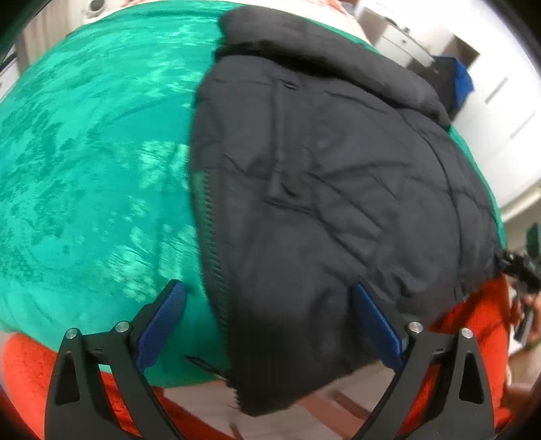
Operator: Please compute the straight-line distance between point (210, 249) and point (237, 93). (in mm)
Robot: 136 mm
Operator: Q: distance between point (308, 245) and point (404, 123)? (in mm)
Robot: 230 mm
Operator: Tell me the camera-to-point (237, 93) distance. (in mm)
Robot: 156 mm
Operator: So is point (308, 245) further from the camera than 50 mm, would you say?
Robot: yes
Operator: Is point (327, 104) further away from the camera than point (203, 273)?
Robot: yes
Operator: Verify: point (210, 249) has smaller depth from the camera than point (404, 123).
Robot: yes
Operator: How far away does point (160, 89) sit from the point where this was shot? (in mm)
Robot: 168 mm
